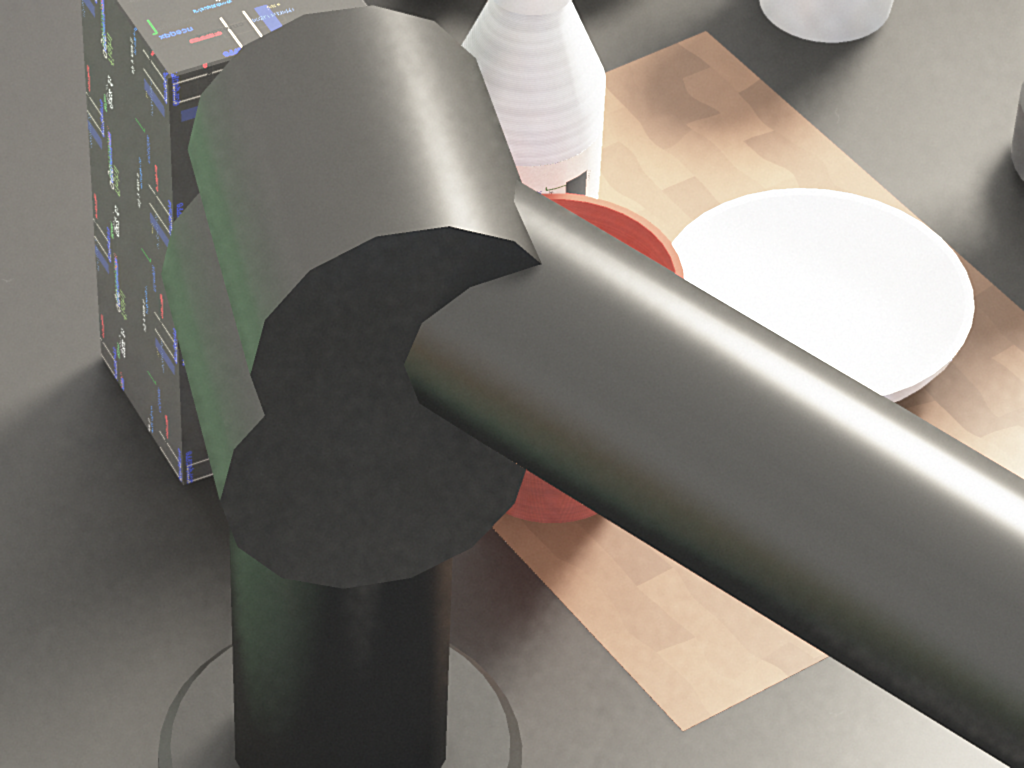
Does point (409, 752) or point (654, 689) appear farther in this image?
point (654, 689)

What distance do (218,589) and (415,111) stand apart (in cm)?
30.8

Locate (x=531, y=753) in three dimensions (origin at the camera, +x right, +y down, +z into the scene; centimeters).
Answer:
(0.6, 12.1, 122.5)

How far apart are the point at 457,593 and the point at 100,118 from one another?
0.201 m

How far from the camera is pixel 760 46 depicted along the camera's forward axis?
58.93 inches

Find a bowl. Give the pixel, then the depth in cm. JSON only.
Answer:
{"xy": [837, 281], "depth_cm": 138.8}

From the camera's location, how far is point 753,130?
145.8 cm

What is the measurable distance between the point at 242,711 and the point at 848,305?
0.337 m

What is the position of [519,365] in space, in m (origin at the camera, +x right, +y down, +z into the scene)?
(0.002, -0.005, 0.988)

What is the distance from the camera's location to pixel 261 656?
3.663ft

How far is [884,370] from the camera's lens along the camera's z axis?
1.356 m

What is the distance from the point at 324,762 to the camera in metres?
1.136

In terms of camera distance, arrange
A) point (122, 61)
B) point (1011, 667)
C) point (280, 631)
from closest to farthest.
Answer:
point (1011, 667) → point (280, 631) → point (122, 61)

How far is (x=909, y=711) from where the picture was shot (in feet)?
4.080

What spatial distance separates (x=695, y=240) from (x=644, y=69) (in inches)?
5.20

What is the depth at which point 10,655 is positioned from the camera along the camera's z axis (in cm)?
124.8

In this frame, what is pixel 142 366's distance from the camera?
130.8cm

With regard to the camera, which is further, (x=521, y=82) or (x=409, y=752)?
(x=521, y=82)
